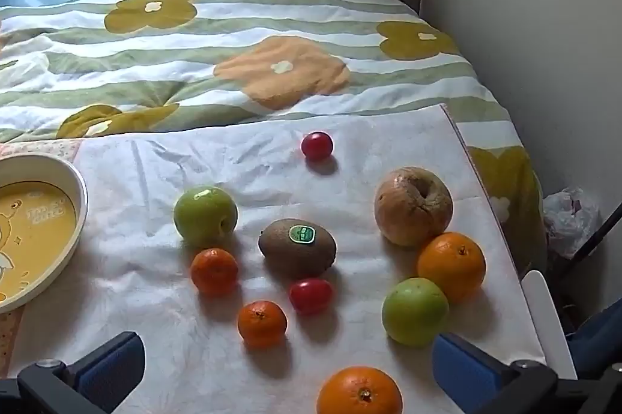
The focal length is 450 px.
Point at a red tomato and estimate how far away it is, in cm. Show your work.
Position in the image: (308, 296)
Endpoints: (290, 300), (333, 291)
Span in pixels = √((333 - 290)² + (300 - 291)²) = 44 px
True span ≈ 3.5 cm
Depth = focal length × true span / span in pixels = 450 × 3.5 / 44 = 35.8 cm
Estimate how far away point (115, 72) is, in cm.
92.0
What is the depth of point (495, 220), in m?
0.417
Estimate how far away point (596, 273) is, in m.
0.795
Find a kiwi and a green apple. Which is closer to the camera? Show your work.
Kiwi: at (295, 247), depth ≈ 35.9 cm
Green apple: at (415, 309), depth ≈ 32.0 cm
Comparison: 32.0 < 35.9
Closer: green apple
